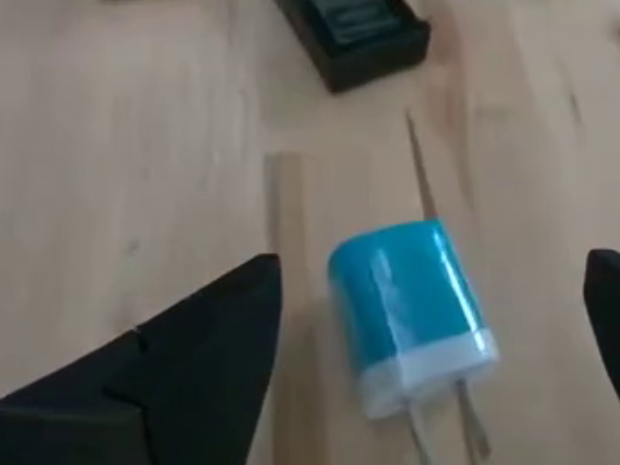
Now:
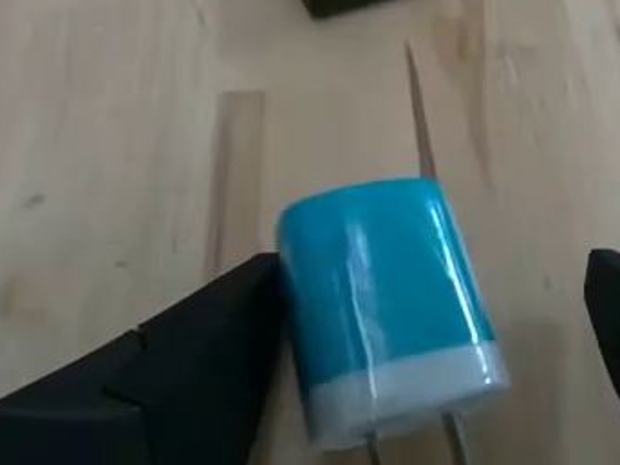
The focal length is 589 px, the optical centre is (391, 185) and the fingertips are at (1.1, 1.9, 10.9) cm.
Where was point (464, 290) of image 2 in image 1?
[464, 295]
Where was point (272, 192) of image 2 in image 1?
[312, 230]
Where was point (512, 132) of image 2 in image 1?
[492, 177]
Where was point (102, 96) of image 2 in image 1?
[173, 162]
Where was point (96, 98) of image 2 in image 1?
[168, 164]
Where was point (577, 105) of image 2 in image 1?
[541, 154]
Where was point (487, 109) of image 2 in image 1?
[471, 159]
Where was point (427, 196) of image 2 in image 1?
[434, 233]
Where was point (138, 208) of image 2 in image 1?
[212, 248]
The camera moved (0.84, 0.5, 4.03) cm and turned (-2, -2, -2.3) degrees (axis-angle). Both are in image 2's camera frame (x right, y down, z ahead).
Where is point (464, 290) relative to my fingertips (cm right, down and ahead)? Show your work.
In image 1: (464, 295)
Lens distortion: small
Without the rotation = (464, 295) rotated by (2, 2, 2.3) degrees = (480, 278)
Disparity in x = 480 − 464 = 16 px
Pixels from centre = 480 − 391 = 89 px
Depth = (focal length × move right − pixels from centre × move ahead) / disparity = (589 × 0.84 − 89 × 4.03) / 16 = (494.76 − 358.67) / 16 = 136.09 / 16 = 8.5 cm
Right of the camera = (x − centre x) × depth / focal length = (464 − 391) × 8.5 / 589 = 1.1 cm
Down from the camera = (y − centre y) × depth / focal length = (290 − 185) × 8.5 / 589 = 1.5 cm
Offset = (right, down, depth) − fingertips = (1.1, 1.5, 8.5) − (1.1, 1.9, 10.9) = (0.0, -0.4, -2.4) cm
If I closed now, would that point be between the fingertips? maybe
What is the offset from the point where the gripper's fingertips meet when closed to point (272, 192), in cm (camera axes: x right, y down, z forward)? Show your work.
In image 1: (312, 230)
Lens distortion: small
Without the rotation = (312, 230) rotated by (2, 2, 2.3) degrees = (332, 206)
Disparity in x = 332 − 272 = 60 px
Pixels from centre = 332 − 391 = -59 px
Depth = (focal length × move right − pixels from centre × move ahead) / disparity = (589 × 0.84 − (-59) × 4.03) / 60 = (494.76 − (-237.77)) / 60 = 732.53 / 60 = 12.2 cm
Right of the camera = (x − centre x) × depth / focal length = (272 − 391) × 12.2 / 589 = -2.5 cm
Down from the camera = (y − centre y) × depth / focal length = (192 − 185) × 12.2 / 589 = 0.1 cm
Offset = (right, down, depth) − fingertips = (-2.5, 0.1, 12.2) − (1.1, 1.9, 10.9) = (-3.6, -1.8, 1.3) cm
If I closed now, would that point be between the fingertips? no
